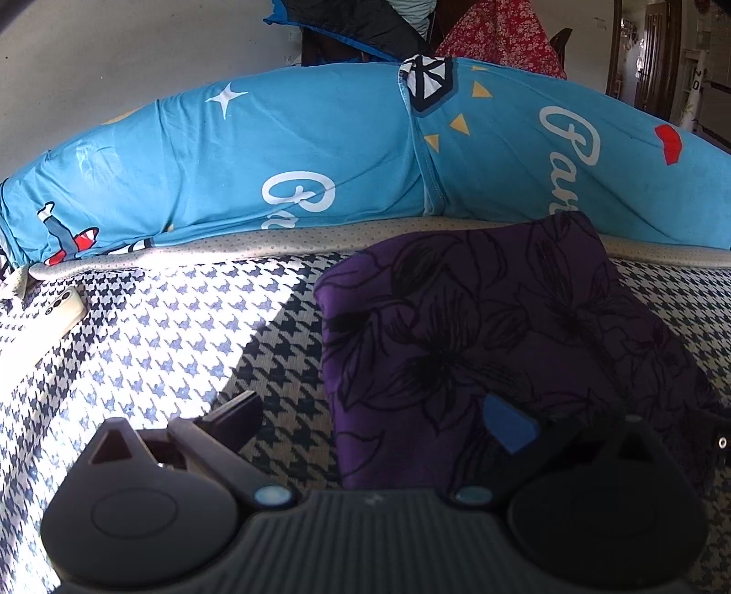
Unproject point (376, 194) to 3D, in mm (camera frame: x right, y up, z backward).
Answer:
(3, 123, -332)

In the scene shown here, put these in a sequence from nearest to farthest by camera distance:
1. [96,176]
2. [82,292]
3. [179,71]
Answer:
1. [96,176]
2. [82,292]
3. [179,71]

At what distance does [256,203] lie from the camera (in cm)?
33.8

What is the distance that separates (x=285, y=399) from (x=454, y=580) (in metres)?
0.264

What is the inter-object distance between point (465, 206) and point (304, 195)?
6.74 inches

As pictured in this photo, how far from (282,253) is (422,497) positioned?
34.7 cm

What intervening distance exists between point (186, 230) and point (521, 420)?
39.1 cm

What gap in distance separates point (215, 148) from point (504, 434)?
37.2 centimetres

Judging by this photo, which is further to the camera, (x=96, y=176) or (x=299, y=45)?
(x=299, y=45)

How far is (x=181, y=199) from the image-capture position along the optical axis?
0.331 metres

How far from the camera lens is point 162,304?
1.173 ft

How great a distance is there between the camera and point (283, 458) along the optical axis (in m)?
0.249

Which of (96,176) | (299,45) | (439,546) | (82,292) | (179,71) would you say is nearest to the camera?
(439,546)

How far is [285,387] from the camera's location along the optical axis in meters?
0.293

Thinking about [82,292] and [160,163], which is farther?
[82,292]

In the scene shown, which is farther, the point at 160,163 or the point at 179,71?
the point at 179,71

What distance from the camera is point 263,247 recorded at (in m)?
0.365

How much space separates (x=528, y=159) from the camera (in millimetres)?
308

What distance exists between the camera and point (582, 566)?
0.034m

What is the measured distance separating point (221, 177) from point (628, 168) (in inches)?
18.87

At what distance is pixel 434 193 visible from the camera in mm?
337

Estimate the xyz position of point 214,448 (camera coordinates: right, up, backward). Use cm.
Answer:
(-3.9, -3.3, -7.3)

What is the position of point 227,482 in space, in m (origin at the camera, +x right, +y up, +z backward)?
(-0.031, -0.036, -0.062)
